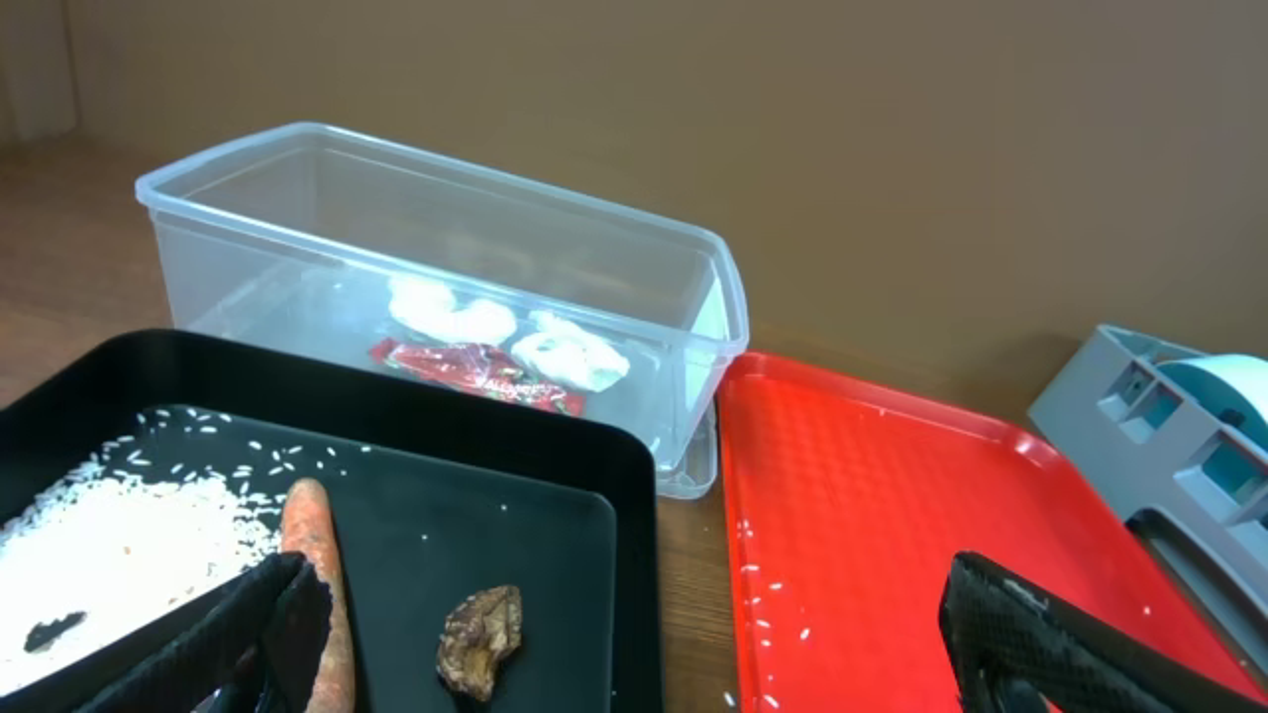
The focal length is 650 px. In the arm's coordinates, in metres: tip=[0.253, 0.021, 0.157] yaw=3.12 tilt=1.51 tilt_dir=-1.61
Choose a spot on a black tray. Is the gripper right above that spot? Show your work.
Black tray: at (522, 484)
Spot straight below the gripper: below the image
Gap right in the image ≈ -0.016 m
Gap up in the image ≈ 0.205 m
Image right, in the arm's axes = (cos(yaw), sin(yaw)) = (cos(3.12), sin(3.12)) = (-1.000, 0.022)
Image up, in the arm's axes = (-sin(yaw), cos(yaw)) = (-0.022, -1.000)
Move = gap right × image right + gap up × image up = -0.016 × (-1.000, 0.022) + 0.205 × (-0.022, -1.000) = (0.011, -0.205) m
Goal = tip + move = (0.253, 0.021) + (0.011, -0.205) = (0.264, -0.184) m
Distance to move = √(0.011² + (-0.205)²) = 0.205 m
Lined up (within 0.02 m)? 0.205 ≥ 0.02, so no
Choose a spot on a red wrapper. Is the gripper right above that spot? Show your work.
Red wrapper: at (478, 369)
Spot straight below the gripper: below the image
Gap right in the image ≈ -0.053 m
Gap up in the image ≈ 0.228 m
Image right, in the arm's axes = (cos(yaw), sin(yaw)) = (cos(3.12), sin(3.12)) = (-1.000, 0.022)
Image up, in the arm's axes = (-sin(yaw), cos(yaw)) = (-0.022, -1.000)
Move = gap right × image right + gap up × image up = -0.053 × (-1.000, 0.022) + 0.228 × (-0.022, -1.000) = (0.048, -0.229) m
Goal = tip + move = (0.253, 0.021) + (0.048, -0.229) = (0.301, -0.208) m
Distance to move = √(0.048² + (-0.229)²) = 0.234 m
Lined up (within 0.02 m)? 0.234 ≥ 0.02, so no
